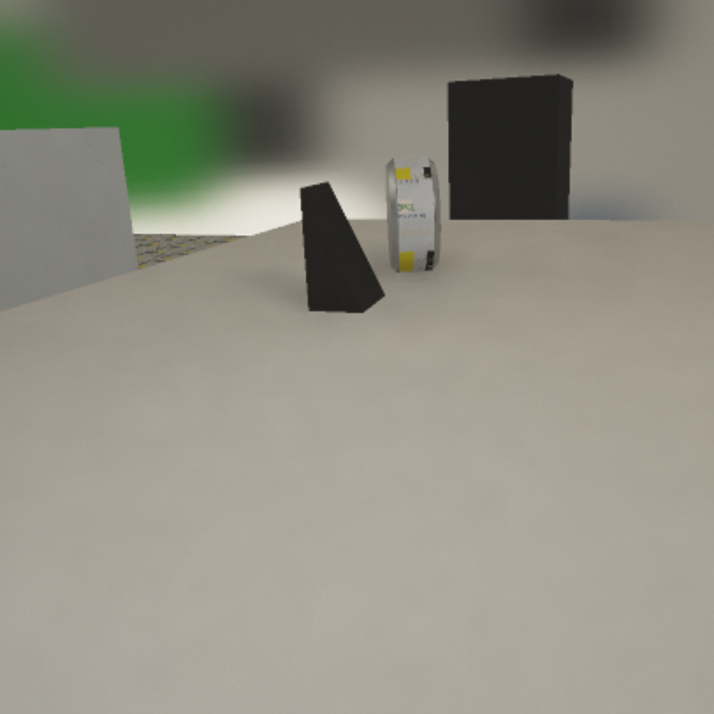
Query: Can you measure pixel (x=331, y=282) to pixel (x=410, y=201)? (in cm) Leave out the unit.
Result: 10.1
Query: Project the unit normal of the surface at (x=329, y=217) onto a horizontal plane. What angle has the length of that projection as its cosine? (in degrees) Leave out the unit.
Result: 25
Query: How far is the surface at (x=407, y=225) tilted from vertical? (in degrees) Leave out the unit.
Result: 3
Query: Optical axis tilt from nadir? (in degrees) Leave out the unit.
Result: 71
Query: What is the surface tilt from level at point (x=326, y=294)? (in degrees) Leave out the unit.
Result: 90
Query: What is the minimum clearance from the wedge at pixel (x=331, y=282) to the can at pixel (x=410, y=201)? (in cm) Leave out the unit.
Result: 4.1
